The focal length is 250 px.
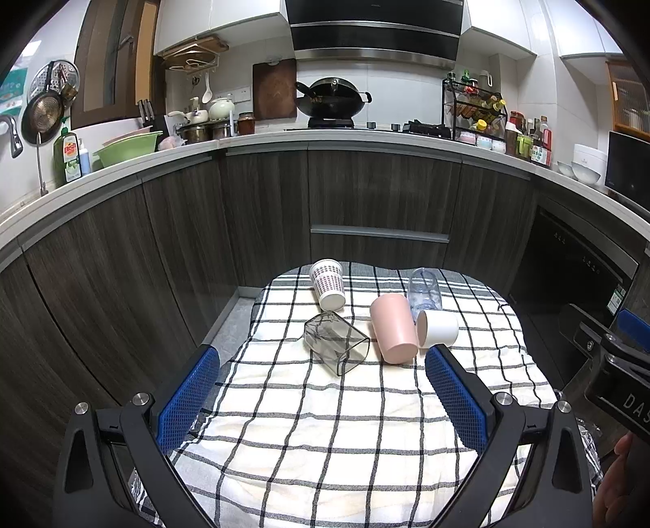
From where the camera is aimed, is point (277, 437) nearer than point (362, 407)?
Yes

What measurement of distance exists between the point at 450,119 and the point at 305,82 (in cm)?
86.0

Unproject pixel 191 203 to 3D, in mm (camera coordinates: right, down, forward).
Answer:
(-467, -259, 781)

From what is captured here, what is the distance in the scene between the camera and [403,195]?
0.892 m

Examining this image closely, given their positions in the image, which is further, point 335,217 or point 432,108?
point 432,108

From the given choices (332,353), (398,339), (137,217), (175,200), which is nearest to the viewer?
(398,339)

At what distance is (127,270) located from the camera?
51.5 cm

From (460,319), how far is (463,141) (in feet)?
3.272

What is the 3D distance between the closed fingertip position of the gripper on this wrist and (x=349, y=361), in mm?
282

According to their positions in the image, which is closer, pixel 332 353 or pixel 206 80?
pixel 332 353

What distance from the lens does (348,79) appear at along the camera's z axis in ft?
3.565

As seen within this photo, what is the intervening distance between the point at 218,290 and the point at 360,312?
2.527 ft

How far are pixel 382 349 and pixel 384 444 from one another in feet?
0.497

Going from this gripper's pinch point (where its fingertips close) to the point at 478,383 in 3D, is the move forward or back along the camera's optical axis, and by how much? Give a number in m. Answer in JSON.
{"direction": "back", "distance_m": 0.058}

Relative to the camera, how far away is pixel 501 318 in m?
0.450

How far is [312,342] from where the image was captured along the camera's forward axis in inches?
15.37

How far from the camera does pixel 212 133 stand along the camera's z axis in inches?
47.95

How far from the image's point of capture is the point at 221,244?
103.8 centimetres

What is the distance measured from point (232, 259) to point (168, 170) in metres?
0.586

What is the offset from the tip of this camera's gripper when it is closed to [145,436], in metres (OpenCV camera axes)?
(-0.050, 0.011, -0.084)

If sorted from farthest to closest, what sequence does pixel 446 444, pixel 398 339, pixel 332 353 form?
pixel 332 353 > pixel 398 339 > pixel 446 444

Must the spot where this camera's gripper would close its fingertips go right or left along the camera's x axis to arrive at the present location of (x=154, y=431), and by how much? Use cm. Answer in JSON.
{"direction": "left", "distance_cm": 5.2}

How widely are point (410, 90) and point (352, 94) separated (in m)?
0.505

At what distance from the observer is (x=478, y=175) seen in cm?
78.1

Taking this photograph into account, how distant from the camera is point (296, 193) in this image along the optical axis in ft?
3.113

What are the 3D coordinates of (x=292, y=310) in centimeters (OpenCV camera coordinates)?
(-5.9, 7.0, 49.7)

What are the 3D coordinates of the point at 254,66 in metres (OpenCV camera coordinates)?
(-0.401, -1.257, 1.060)
